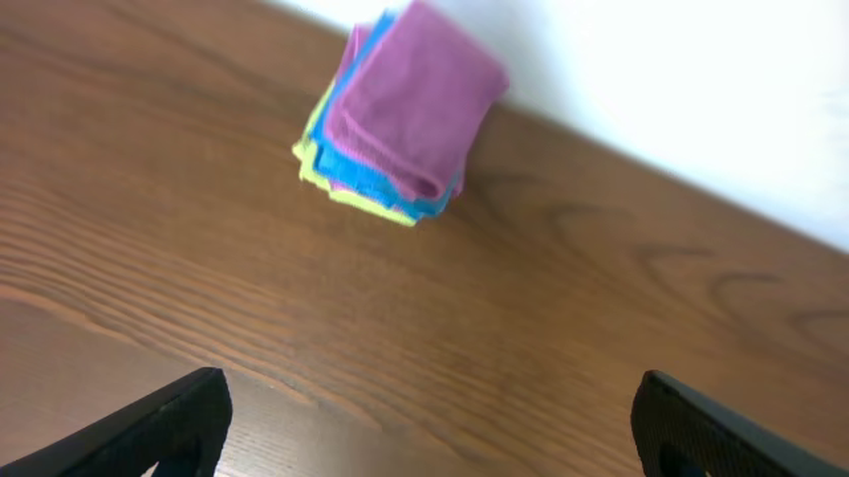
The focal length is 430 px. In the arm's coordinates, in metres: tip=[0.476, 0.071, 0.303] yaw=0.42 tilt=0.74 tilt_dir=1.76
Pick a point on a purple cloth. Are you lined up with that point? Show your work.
Purple cloth: at (419, 94)
Spot straight below the gripper: (356, 361)
Offset right in the image ≈ 0.033 m
Offset up in the image ≈ 0.198 m
Image right, in the arm's axes = (cos(yaw), sin(yaw)) = (cos(0.42), sin(0.42)) = (0.913, 0.408)
Image up, in the arm's axes = (-sin(yaw), cos(yaw)) = (-0.408, 0.913)
Move = offset right × image right + offset up × image up = 0.033 × (0.913, 0.408) + 0.198 × (-0.408, 0.913) = (-0.051, 0.194) m
New position = tip + move = (0.476, 0.071) + (-0.051, 0.194) = (0.425, 0.265) m
Length of the move = √((-0.051)² + 0.194²) = 0.201 m
Lined up (within 0.02 m)? 0.201 ≥ 0.02, so no
